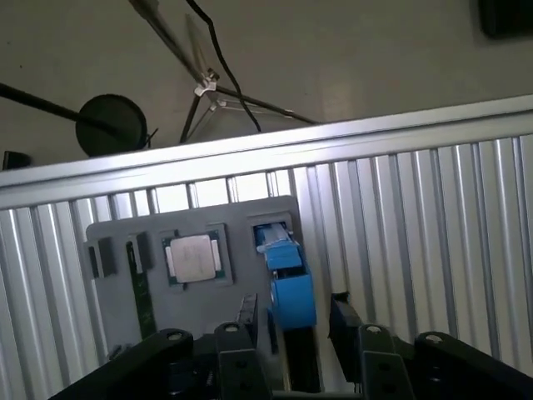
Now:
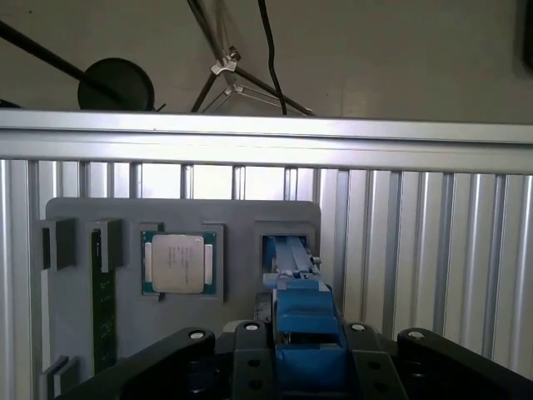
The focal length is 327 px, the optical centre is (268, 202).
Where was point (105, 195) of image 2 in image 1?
[131, 215]
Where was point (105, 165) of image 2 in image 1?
[127, 194]
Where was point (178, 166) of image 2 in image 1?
[183, 185]
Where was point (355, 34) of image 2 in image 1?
[322, 35]
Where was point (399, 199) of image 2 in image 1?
[356, 182]
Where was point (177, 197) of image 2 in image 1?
[187, 208]
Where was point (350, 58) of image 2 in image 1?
[321, 58]
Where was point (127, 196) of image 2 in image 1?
[147, 213]
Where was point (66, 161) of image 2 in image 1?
[97, 196]
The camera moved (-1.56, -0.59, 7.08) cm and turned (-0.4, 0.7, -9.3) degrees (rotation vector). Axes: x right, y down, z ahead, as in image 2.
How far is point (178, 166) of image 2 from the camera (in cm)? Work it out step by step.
In image 1: (183, 185)
Lens distortion: small
Without the rotation = (183, 185) rotated by (0.4, -0.7, 9.3) degrees = (183, 169)
Shift in x = 183 − 178 = 5 px, too small to triangulate
Estimated depth ≈ 24.8 cm
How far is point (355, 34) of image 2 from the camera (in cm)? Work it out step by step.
In image 1: (322, 35)
Lens distortion: small
Without the rotation = (322, 35) rotated by (0.4, -0.7, 9.3) degrees = (345, 43)
Shift in x = 345 − 355 = -10 px
Pixels from centre = 345 − 268 = 77 px
Depth = (focal length × move right − pixels from centre × move ahead) ÷ shift = (327 × (-1.56) − 77 × 7.08) ÷ (-10) = (-510.12 − 545.16) ÷ (-10) = -1055.28 ÷ (-10) = 105.5 cm
